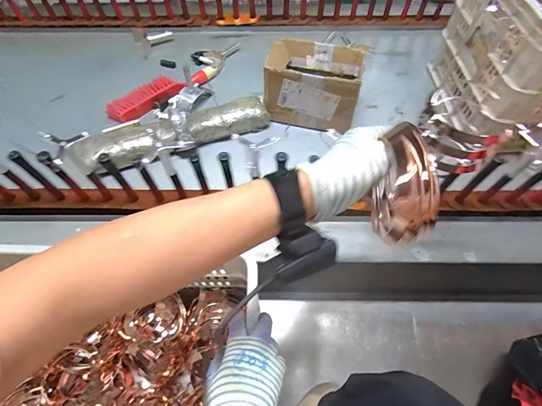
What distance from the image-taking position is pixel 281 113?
74.9cm

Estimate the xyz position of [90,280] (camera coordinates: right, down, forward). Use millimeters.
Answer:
(-132, 56, 231)

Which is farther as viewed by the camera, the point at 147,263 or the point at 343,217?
the point at 343,217

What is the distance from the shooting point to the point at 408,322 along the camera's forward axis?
705mm

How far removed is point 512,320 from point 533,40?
56.3cm

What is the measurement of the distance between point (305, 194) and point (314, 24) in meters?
0.862

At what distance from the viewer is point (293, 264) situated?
288 millimetres

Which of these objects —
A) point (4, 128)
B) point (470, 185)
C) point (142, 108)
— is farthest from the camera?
point (142, 108)

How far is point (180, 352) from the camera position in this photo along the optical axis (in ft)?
1.986

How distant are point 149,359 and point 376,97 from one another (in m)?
0.782

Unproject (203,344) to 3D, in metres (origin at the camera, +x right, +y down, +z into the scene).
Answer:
(-0.121, 0.252, 0.563)

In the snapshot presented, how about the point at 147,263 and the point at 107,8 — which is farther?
the point at 107,8

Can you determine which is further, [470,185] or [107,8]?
[107,8]

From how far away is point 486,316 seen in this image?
2.270 feet

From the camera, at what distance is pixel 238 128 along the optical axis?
2.422 ft

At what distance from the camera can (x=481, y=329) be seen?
0.676 m

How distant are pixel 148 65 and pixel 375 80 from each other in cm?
67.4

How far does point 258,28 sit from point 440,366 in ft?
3.271

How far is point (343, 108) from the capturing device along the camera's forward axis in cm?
69.4

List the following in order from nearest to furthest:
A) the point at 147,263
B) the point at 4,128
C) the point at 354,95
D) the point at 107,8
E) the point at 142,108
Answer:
the point at 147,263
the point at 4,128
the point at 354,95
the point at 142,108
the point at 107,8

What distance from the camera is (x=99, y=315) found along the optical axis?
0.243 meters

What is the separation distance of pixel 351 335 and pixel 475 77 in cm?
62.5

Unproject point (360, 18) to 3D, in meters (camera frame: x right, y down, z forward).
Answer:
(0.269, -0.551, 0.944)
